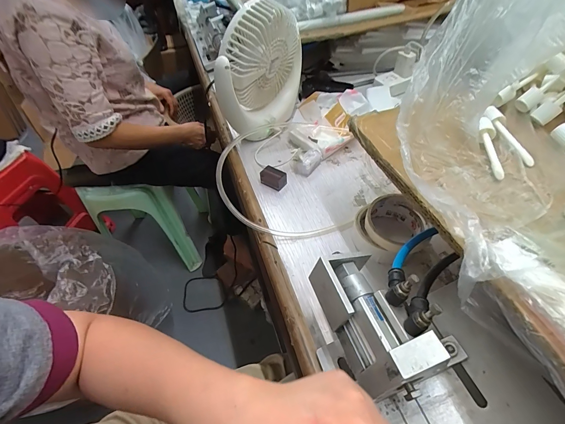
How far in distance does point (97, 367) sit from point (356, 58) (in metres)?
0.795

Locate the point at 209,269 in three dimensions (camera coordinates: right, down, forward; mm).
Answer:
(-293, 230, 1190)

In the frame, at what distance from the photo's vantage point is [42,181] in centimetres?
109.7

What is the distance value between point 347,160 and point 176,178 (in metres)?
0.545

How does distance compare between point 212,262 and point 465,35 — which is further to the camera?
point 212,262

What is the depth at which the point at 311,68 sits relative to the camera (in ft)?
2.496

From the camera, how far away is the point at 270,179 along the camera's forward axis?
0.488 meters

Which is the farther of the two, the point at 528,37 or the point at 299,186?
the point at 299,186

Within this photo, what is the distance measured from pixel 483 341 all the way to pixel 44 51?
0.815 metres

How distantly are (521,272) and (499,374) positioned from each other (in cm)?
11.3

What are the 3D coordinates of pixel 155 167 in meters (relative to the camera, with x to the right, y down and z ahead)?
(-0.352, -0.124, 0.826)

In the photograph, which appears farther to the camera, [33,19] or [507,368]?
[33,19]

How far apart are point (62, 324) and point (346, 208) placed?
358mm

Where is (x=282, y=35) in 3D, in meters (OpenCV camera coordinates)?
(0.000, -0.281, 0.475)

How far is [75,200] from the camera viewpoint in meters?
1.204

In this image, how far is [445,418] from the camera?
0.241 meters

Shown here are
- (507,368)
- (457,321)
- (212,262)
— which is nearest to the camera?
(507,368)

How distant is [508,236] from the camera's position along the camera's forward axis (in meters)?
0.211

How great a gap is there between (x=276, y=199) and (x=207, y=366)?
0.290 metres

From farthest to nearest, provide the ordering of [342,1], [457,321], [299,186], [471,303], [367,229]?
[342,1], [299,186], [367,229], [457,321], [471,303]

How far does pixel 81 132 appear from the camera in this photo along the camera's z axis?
659mm

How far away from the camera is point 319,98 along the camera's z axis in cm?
55.3

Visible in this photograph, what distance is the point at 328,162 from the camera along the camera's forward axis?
0.526 m
